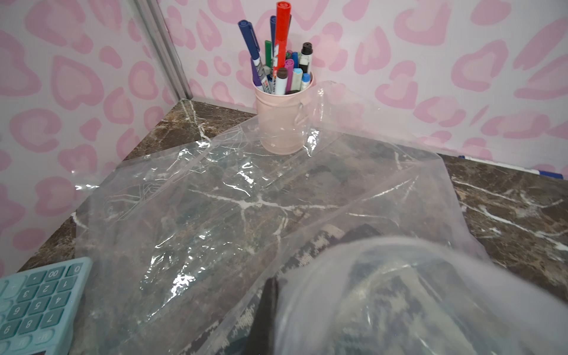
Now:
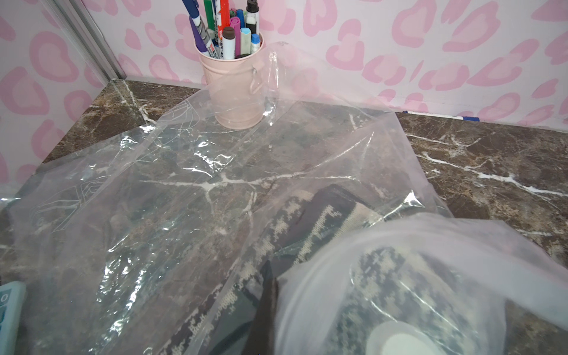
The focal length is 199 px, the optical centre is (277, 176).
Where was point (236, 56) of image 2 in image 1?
[286, 92]
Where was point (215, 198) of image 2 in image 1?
[249, 217]
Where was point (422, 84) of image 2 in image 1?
[486, 130]
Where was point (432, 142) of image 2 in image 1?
[494, 196]
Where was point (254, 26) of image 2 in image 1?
[306, 66]
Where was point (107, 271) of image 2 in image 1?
[152, 264]
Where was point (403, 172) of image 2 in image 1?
[451, 224]
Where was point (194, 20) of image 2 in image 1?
[254, 61]
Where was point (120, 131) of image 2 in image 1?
[180, 143]
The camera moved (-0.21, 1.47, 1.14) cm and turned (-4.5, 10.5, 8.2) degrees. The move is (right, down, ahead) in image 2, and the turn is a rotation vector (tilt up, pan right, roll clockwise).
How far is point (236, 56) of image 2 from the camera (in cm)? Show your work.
Match in image 1: (286, 92)
Lens distortion: small, but non-square pixels can throw off triangulation
Estimated depth ≈ 26.1 cm
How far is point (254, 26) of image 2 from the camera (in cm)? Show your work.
Match in image 1: (306, 66)
Lens distortion: small, but non-square pixels can throw off triangulation
Estimated depth ≈ 25.7 cm
